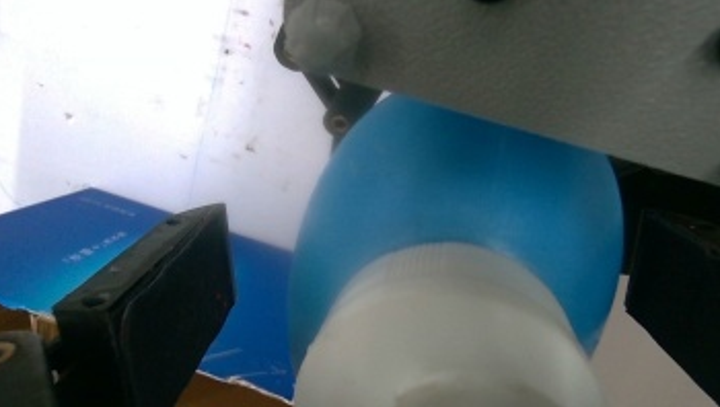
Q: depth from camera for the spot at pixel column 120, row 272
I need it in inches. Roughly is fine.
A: 3 in.
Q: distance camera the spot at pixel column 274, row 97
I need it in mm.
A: 354 mm.
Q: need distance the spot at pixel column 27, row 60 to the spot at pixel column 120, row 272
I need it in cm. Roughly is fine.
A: 39 cm.
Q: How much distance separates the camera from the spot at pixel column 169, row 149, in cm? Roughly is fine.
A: 38 cm.
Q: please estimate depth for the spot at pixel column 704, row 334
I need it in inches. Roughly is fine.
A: 3 in.
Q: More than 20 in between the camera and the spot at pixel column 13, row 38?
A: Nope.
